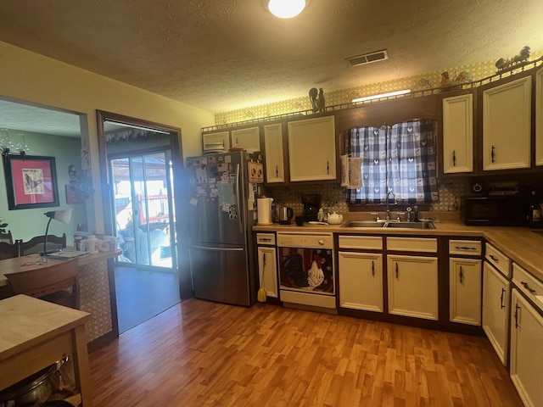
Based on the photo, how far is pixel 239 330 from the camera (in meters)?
2.67

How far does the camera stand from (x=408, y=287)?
2.55m

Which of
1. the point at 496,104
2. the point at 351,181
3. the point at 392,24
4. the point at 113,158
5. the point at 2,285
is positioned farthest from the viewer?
the point at 113,158

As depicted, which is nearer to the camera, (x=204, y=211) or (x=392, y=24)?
(x=392, y=24)

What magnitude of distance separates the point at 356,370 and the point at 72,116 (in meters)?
4.28

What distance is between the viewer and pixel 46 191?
4578mm

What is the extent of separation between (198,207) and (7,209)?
3141 mm

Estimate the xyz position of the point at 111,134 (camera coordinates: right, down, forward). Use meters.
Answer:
(-2.79, -1.21, 4.84)

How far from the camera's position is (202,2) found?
1.63 meters

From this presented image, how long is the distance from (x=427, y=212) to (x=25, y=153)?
5734 mm

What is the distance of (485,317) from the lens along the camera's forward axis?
2191 mm

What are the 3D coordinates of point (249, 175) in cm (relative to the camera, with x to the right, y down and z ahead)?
(-24, -32, 314)

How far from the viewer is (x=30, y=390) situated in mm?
1049

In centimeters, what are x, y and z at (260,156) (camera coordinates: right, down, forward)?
(-13, -58, 344)

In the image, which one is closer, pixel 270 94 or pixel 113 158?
pixel 270 94

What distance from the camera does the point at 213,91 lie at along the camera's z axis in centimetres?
314

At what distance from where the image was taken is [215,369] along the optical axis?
2.10 meters

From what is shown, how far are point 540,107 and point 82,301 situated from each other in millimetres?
3927

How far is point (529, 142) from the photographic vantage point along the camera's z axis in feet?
7.22

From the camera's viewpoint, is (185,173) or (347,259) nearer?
(347,259)

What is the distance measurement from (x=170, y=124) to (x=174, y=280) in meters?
2.35

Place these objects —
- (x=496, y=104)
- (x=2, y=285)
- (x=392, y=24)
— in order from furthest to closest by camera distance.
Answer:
1. (x=496, y=104)
2. (x=392, y=24)
3. (x=2, y=285)

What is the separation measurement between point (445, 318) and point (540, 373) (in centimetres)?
118
